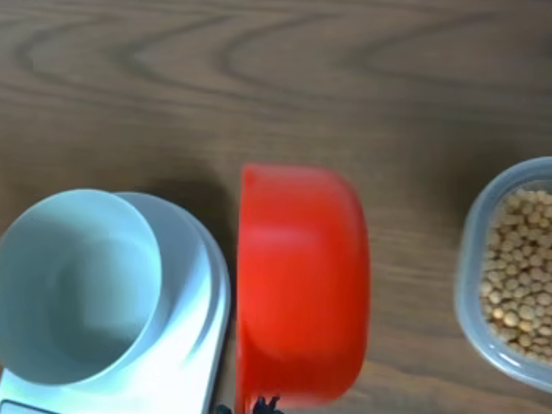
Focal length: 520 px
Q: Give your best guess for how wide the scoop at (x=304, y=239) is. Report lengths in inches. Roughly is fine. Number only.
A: 1
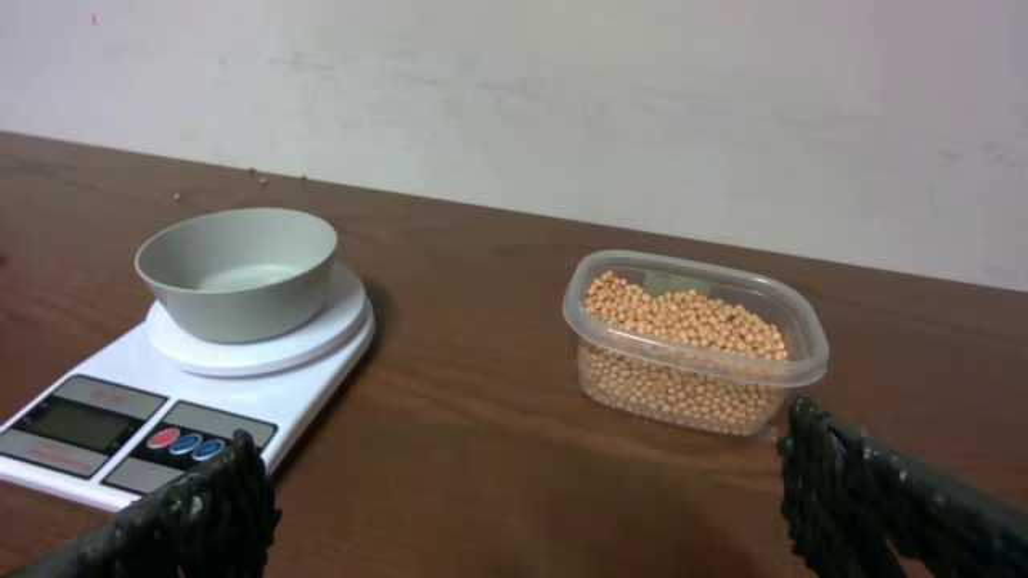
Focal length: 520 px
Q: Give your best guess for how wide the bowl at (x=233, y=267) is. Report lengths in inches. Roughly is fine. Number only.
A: 4
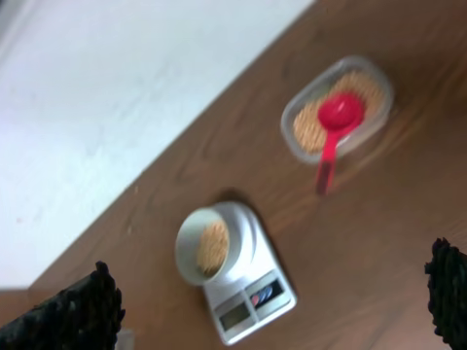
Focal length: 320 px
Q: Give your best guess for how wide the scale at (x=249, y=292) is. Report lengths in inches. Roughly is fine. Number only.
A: 5
